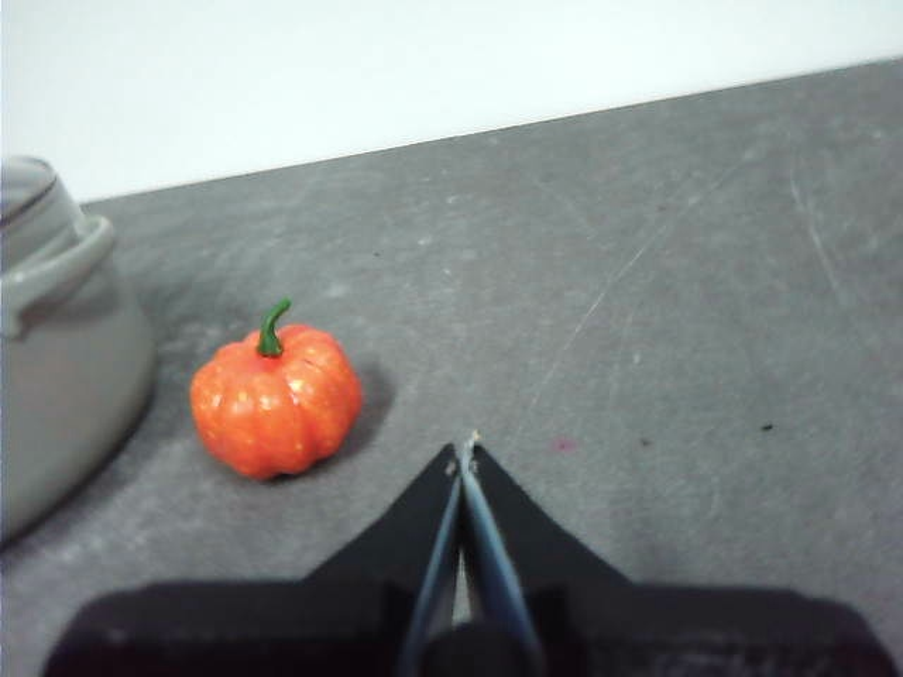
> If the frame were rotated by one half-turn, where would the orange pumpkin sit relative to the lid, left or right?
Left.
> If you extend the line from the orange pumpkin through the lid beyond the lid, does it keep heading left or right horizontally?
Left.
